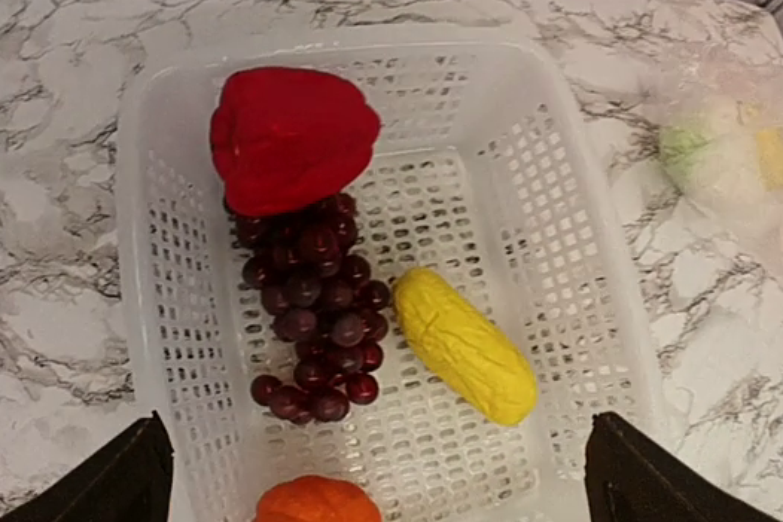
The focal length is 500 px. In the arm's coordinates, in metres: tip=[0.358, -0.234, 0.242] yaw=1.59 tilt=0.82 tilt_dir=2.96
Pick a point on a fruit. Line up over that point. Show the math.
Fruit: at (265, 384)
Spot straight below the gripper: (311, 404)
Error right in the picture ≈ -0.026 m
Error up in the picture ≈ 0.010 m
Picture right, in the arm's axes = (cos(yaw), sin(yaw)) = (cos(1.59), sin(1.59)) = (-0.019, 1.000)
Picture up, in the arm's axes = (-sin(yaw), cos(yaw)) = (-1.000, -0.019)
Move = error right × picture right + error up × picture up = -0.026 × (-0.019, 1.000) + 0.010 × (-1.000, -0.019) = (-0.010, -0.026) m
Goal = tip + move = (0.358, -0.234) + (-0.010, -0.026) = (0.348, -0.260) m
Distance to move = √((-0.010)² + (-0.026)²) = 0.028 m
Lined up before moving (within 0.02 m)? 0.028 ≥ 0.02, so no
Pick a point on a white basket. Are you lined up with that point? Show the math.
White basket: at (484, 191)
Spot straight below the gripper: (311, 404)
Error right in the picture ≈ 0.125 m
Error up in the picture ≈ 0.145 m
Picture right, in the arm's axes = (cos(yaw), sin(yaw)) = (cos(1.59), sin(1.59)) = (-0.019, 1.000)
Picture up, in the arm's axes = (-sin(yaw), cos(yaw)) = (-1.000, -0.019)
Move = error right × picture right + error up × picture up = 0.125 × (-0.019, 1.000) + 0.145 × (-1.000, -0.019) = (-0.147, 0.122) m
Goal = tip + move = (0.358, -0.234) + (-0.147, 0.122) = (0.211, -0.112) m
Distance to move = √((-0.147)² + 0.122²) = 0.191 m
Lined up (within 0.02 m)? 0.191 ≥ 0.02, so no
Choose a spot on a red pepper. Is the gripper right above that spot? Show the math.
Red pepper: at (295, 131)
Spot straight below the gripper: (311, 404)
Error right in the picture ≈ -0.016 m
Error up in the picture ≈ 0.130 m
Picture right, in the arm's axes = (cos(yaw), sin(yaw)) = (cos(1.59), sin(1.59)) = (-0.019, 1.000)
Picture up, in the arm's axes = (-sin(yaw), cos(yaw)) = (-1.000, -0.019)
Move = error right × picture right + error up × picture up = -0.016 × (-0.019, 1.000) + 0.130 × (-1.000, -0.019) = (-0.130, -0.018) m
Goal = tip + move = (0.358, -0.234) + (-0.130, -0.018) = (0.228, -0.252) m
Distance to move = √((-0.130)² + (-0.018)²) = 0.131 m
Lined up (within 0.02 m)? 0.131 ≥ 0.02, so no
